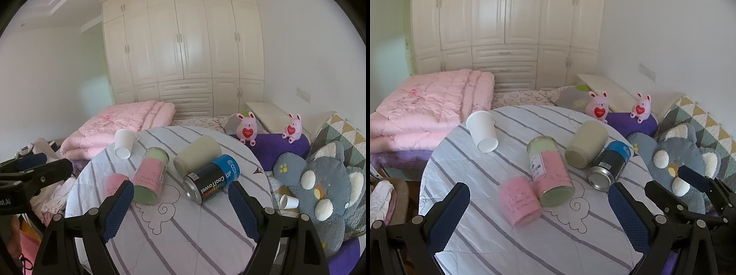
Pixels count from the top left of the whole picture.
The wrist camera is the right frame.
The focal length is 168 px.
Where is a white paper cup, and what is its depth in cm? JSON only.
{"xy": [482, 130], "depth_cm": 36.8}
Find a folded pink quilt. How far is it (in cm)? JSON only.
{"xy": [427, 108], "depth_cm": 83.7}
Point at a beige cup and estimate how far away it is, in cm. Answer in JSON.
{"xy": [586, 148], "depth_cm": 34.0}
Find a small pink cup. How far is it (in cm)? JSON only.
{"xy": [519, 204], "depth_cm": 23.5}
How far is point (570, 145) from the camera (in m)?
0.36
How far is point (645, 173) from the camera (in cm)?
35.9
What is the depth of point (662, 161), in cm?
64.1
